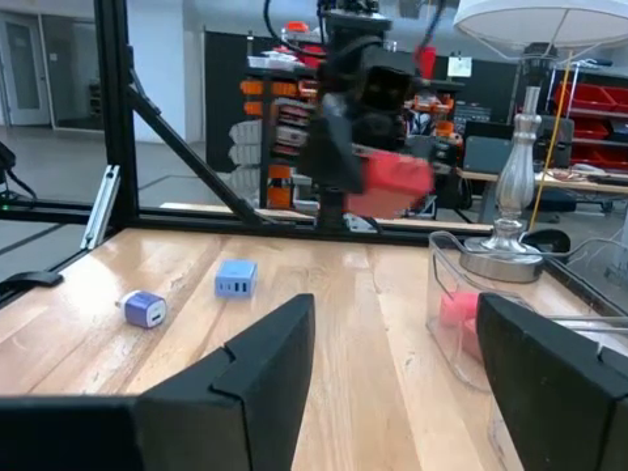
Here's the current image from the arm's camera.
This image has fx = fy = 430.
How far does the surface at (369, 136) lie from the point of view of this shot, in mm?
383 mm

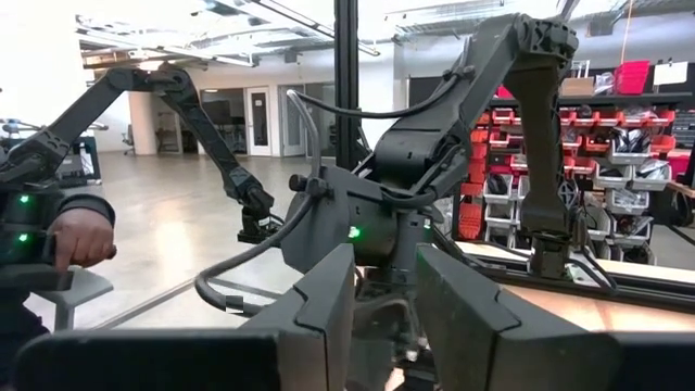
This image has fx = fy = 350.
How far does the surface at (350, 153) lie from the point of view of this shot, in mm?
657 mm

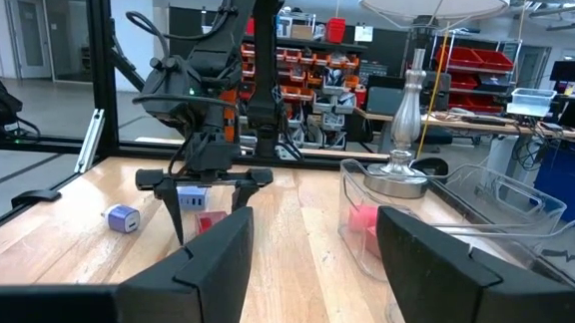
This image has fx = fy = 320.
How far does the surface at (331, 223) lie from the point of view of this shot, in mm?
519 mm

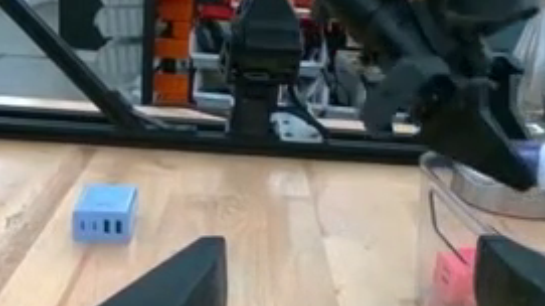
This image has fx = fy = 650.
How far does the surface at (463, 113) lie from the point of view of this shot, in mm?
407 mm

